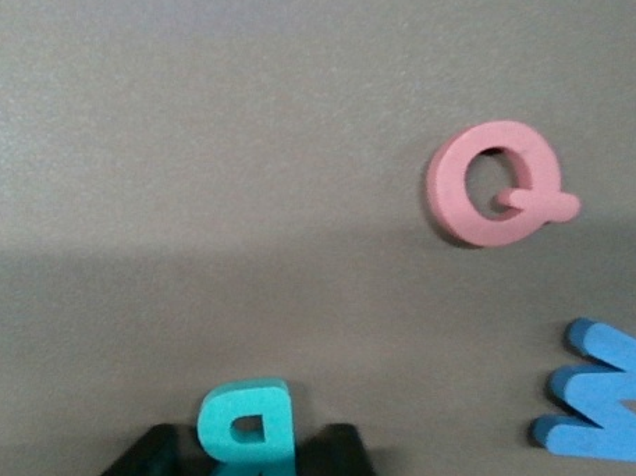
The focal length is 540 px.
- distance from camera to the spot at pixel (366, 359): 5.9 inches
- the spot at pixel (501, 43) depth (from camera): 5.7 inches
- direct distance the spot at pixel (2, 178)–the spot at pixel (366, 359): 4.3 inches
